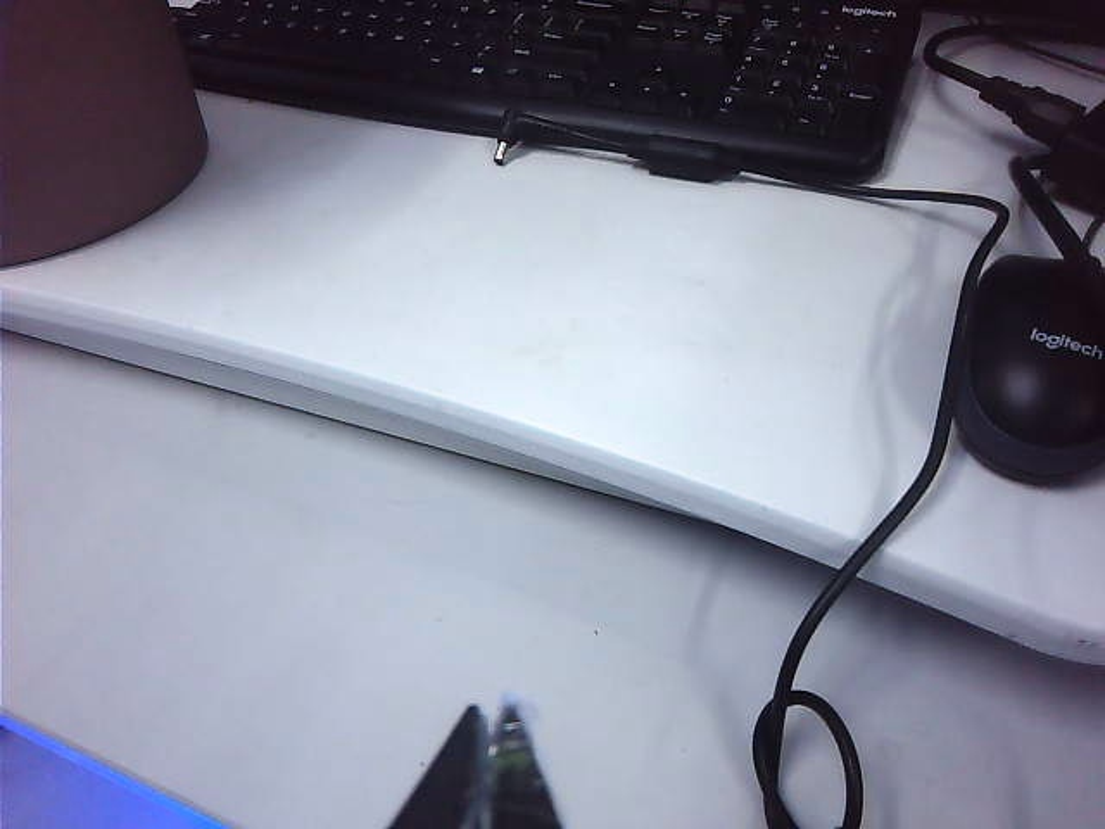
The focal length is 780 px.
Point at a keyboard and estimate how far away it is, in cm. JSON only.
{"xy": [781, 85], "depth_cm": 39.2}
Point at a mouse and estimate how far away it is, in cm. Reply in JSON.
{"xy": [1029, 405], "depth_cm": 23.5}
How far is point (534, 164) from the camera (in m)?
0.400
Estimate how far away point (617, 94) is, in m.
0.403
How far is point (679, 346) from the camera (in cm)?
29.8
